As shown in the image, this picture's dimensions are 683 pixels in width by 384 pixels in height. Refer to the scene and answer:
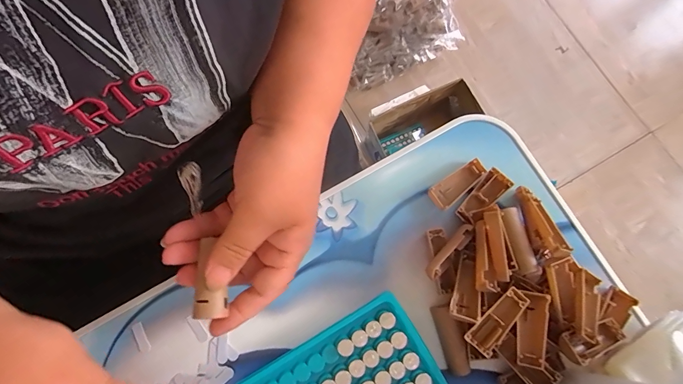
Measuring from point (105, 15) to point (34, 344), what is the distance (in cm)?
18.8

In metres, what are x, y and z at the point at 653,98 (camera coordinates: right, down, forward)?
(0.898, -0.269, 1.051)

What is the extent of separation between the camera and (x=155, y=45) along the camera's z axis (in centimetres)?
17.3

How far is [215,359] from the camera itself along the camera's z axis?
265mm

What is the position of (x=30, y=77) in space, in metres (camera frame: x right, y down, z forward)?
(-0.139, -0.051, 0.158)

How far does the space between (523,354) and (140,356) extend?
274 mm

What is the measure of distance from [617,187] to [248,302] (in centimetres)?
97.1

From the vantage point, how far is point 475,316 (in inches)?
10.05

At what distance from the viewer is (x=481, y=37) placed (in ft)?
3.09

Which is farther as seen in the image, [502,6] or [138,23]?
[502,6]

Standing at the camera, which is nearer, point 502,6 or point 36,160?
point 36,160

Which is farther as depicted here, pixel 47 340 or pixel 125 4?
pixel 47 340

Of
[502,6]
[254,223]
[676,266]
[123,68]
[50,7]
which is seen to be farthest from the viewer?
[502,6]

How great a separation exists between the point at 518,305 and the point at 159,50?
0.901 ft

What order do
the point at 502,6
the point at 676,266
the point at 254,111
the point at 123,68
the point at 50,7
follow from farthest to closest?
the point at 502,6 → the point at 676,266 → the point at 254,111 → the point at 123,68 → the point at 50,7

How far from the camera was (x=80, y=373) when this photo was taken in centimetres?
21.1

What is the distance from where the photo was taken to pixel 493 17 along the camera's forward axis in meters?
0.94

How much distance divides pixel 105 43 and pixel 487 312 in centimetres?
28.0

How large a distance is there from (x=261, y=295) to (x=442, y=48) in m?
0.83

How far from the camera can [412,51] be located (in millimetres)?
838

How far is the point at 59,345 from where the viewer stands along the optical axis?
21.2 cm

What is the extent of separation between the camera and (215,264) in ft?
0.70

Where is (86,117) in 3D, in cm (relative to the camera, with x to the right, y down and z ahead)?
(-13.0, -3.8, 18.1)
